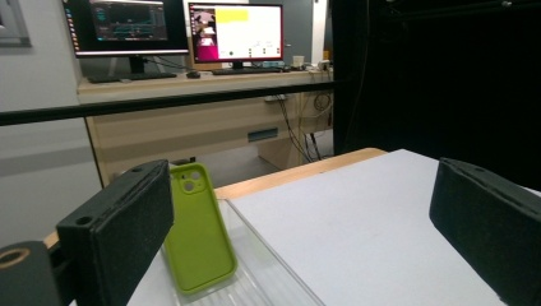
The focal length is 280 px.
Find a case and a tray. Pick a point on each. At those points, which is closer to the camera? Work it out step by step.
Case: pixel (198, 232), depth ≈ 34.0 cm
Tray: pixel (272, 276), depth ≈ 28.2 cm
Comparison: 28.2 < 34.0
Closer to the camera: tray
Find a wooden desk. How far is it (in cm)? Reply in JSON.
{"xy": [193, 121], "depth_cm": 150.6}
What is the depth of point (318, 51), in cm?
390.0
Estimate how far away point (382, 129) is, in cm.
165.2
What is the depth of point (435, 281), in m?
0.33
